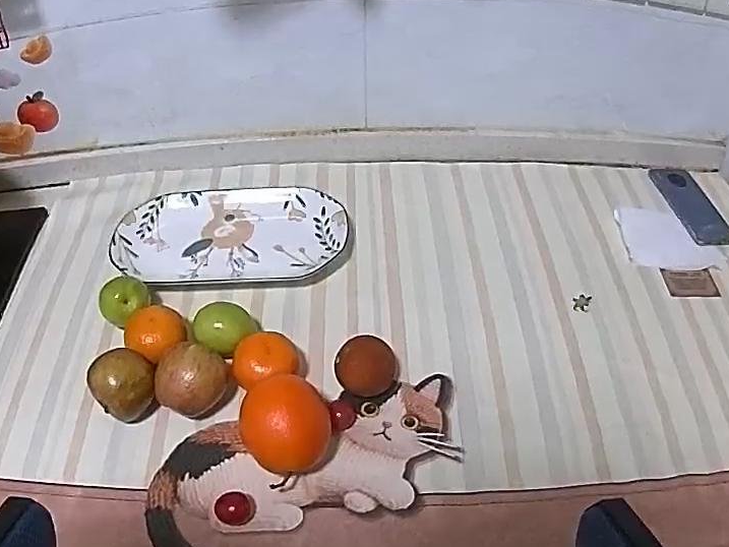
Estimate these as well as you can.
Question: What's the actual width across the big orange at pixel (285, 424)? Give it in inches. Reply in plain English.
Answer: To fit around the big orange at pixel (285, 424), the fingers should spread 3.0in.

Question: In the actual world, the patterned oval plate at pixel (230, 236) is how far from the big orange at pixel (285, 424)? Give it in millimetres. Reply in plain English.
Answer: Going straight from the patterned oval plate at pixel (230, 236) to the big orange at pixel (285, 424) covers 305mm.

